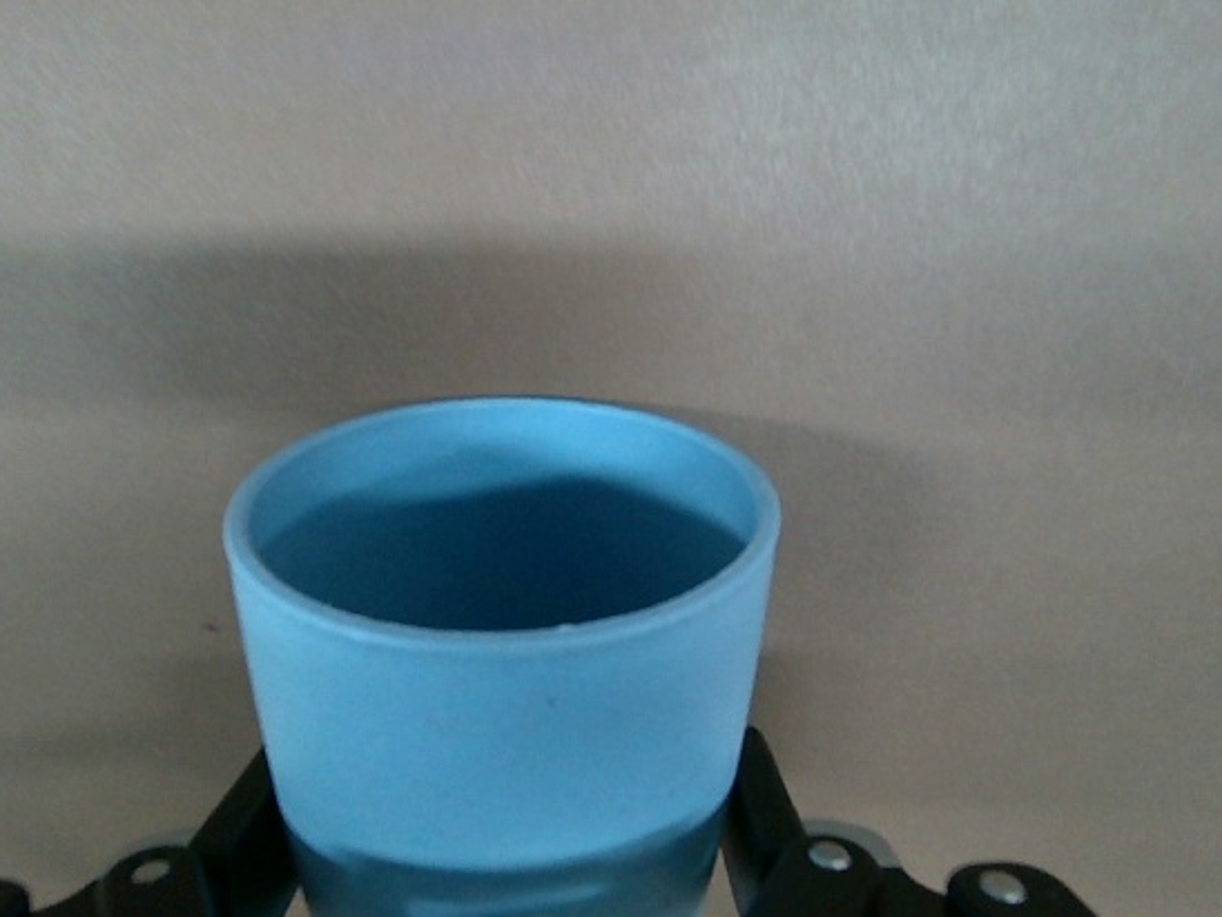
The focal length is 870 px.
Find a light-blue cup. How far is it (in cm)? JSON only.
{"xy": [502, 596], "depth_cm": 15.9}
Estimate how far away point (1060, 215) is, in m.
0.136
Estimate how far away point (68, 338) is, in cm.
15.5
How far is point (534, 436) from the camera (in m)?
0.148
